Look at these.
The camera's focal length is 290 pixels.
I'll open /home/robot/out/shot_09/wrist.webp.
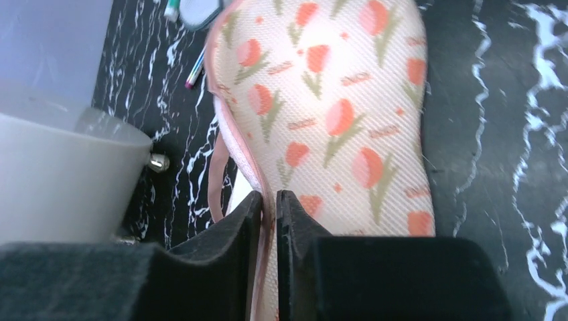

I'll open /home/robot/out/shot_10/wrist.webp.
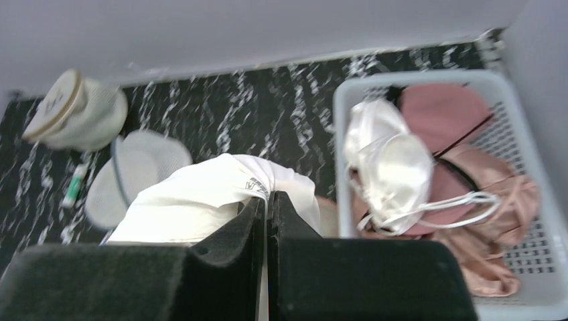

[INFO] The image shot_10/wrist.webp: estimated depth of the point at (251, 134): 58.5 cm
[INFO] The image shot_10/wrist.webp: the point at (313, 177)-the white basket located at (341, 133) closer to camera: the white basket located at (341, 133)
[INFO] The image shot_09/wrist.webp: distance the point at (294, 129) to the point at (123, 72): 45.0 cm
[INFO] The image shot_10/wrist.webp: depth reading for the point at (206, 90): 64.6 cm
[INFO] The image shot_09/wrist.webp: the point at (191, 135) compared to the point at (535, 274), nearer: the point at (535, 274)
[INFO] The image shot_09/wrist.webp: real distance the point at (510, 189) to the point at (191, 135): 34.6 cm
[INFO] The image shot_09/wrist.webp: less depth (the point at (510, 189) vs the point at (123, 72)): the point at (510, 189)
